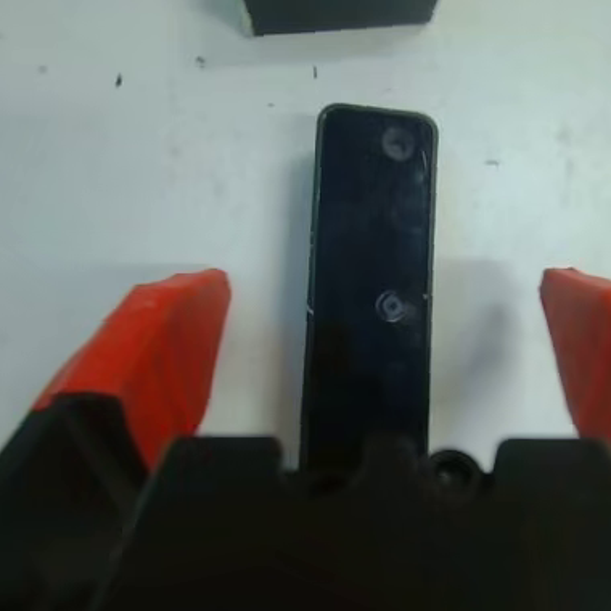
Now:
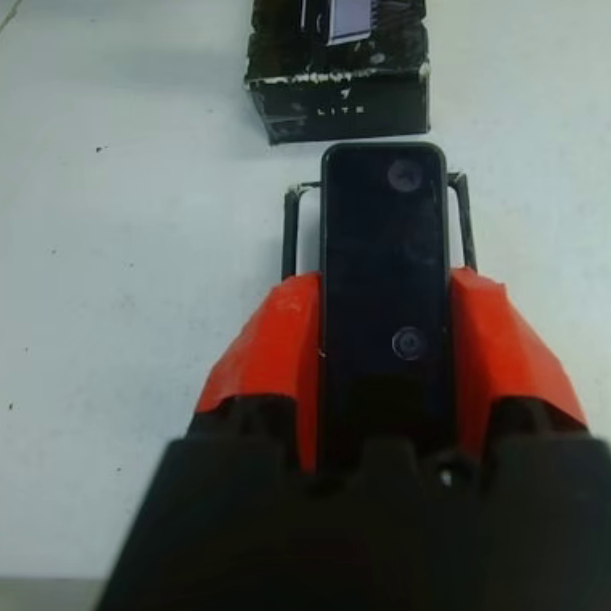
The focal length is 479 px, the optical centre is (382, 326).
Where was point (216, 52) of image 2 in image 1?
out of view
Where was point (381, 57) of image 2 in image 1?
out of view
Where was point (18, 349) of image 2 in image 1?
out of view
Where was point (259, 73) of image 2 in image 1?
moved
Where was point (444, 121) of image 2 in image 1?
out of view
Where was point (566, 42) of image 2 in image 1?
out of view
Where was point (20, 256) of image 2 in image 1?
out of view
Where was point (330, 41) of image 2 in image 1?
out of view
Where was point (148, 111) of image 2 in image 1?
out of view
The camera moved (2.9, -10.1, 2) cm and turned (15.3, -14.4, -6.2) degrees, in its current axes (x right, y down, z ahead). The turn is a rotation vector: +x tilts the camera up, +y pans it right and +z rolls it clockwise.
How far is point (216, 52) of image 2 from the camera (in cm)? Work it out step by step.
Match in image 1: out of view, so can't triangulate
Depth ≈ 17.4 cm
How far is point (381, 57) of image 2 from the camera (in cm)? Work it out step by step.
Match in image 1: out of view, so can't triangulate
Depth ≈ 13.5 cm
